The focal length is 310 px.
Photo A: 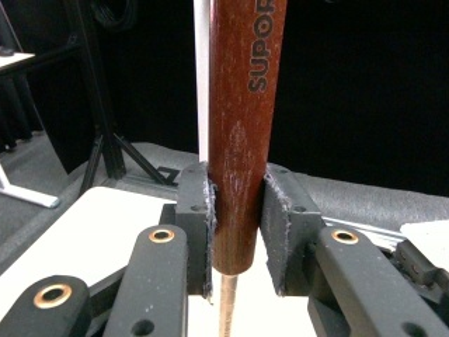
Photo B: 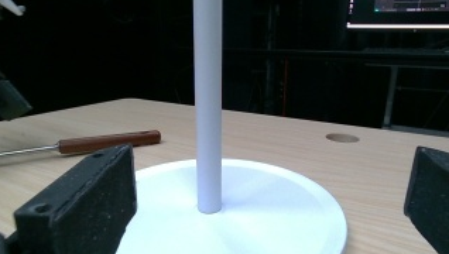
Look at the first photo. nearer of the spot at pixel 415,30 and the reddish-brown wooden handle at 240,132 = the reddish-brown wooden handle at 240,132
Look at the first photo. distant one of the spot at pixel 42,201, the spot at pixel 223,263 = the spot at pixel 42,201
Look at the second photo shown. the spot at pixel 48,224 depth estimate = 57 mm
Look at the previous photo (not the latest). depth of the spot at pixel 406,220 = 1387 mm
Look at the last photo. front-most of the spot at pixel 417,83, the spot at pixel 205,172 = the spot at pixel 205,172
